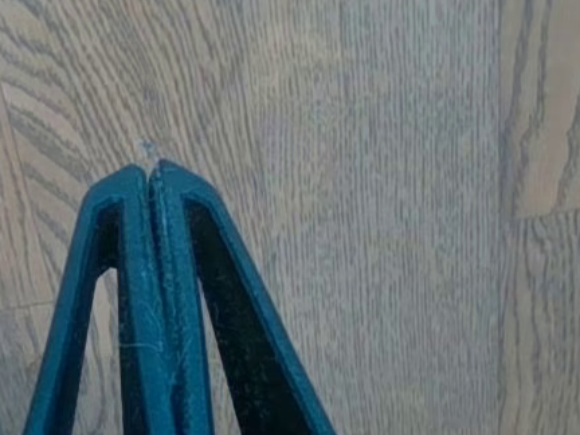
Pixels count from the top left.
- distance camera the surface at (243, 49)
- Approx. 17 inches.
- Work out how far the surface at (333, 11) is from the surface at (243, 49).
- Approx. 2 inches.
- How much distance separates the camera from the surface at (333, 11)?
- Approx. 17 inches.
